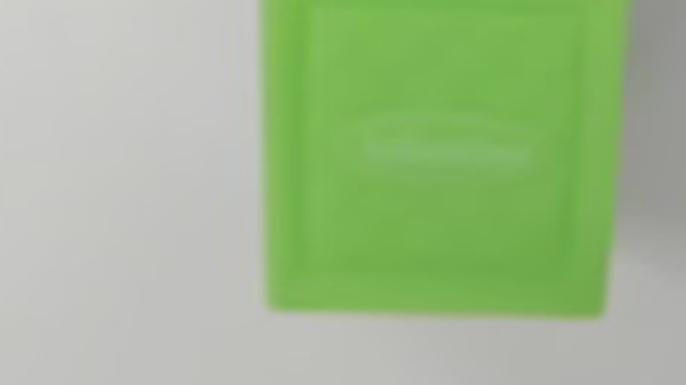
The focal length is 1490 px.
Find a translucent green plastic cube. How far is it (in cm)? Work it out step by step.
Location: (442, 31)
Edge pixels: (267, 99), (619, 108)
Size in pixels = sqrt((619 - 267)^2 + (108 - 99)^2) = 352 px
Actual size ≈ 5.2 cm
Depth = focal length * actual size / size in pixels = 1490 * 5.2 / 352 = 22.0 cm
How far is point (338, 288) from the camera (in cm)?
23.0
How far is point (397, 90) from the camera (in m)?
0.22
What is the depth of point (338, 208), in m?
0.23
